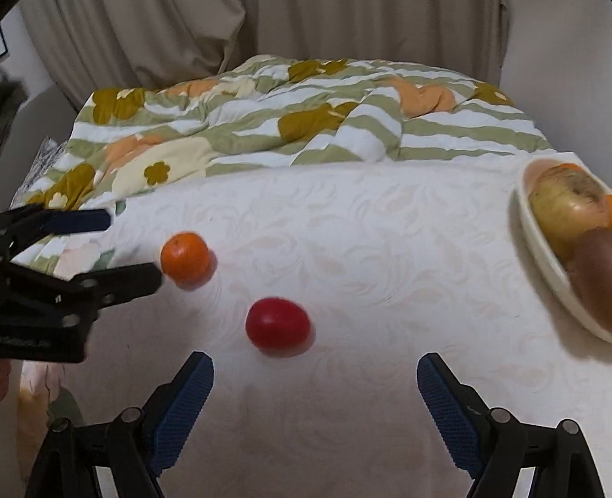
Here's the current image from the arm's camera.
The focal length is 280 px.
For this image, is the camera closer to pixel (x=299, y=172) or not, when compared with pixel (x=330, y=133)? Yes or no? Yes
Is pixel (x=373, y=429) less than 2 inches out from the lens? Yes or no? No
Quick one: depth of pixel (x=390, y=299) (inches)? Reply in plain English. Pixel (x=390, y=299) sits about 6.4 inches away.
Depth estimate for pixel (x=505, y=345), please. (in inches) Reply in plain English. Close to 5.2 inches.
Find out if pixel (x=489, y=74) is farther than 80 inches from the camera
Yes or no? No
